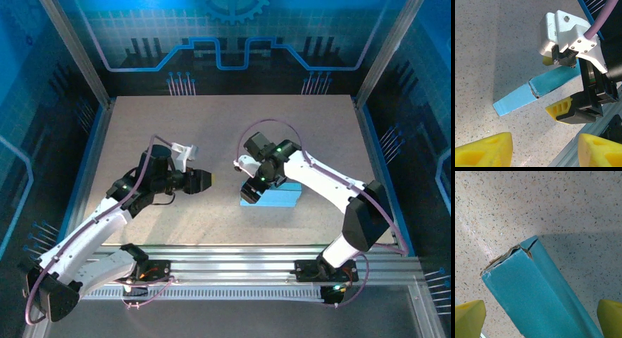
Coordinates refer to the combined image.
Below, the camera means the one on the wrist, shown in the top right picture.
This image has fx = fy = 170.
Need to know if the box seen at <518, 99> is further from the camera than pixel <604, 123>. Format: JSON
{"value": false}
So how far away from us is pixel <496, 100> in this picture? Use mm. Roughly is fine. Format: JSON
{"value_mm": 336}
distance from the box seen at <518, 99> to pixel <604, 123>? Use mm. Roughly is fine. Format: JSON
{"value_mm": 366}
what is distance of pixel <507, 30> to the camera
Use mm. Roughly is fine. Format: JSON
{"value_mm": 409}
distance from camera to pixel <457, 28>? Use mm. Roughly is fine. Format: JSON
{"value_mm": 335}
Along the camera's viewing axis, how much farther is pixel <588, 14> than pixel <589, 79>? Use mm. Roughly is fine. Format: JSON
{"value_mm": 523}
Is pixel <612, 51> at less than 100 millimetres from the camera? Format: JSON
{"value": false}
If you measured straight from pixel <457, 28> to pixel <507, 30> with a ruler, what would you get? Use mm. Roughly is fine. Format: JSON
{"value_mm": 116}
